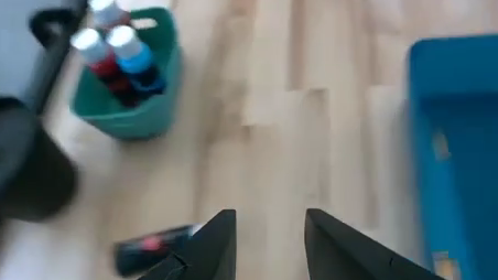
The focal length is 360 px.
To put the blue paint bottle seen at (132, 52) at the teal tray seen at (140, 122), which way in the frame must it move? Answer with up or down. Answer in JSON.
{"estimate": "down"}
Is the blue paint bottle seen at (132, 52) narrow enough for a parallel gripper with a 54 mm stroke? Answer in JSON.
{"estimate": true}
In this photo, which way must the red bottle seen at (88, 42) travel vertically to reach the teal tray seen at (140, 122): up or down? Answer in JSON.
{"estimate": "down"}
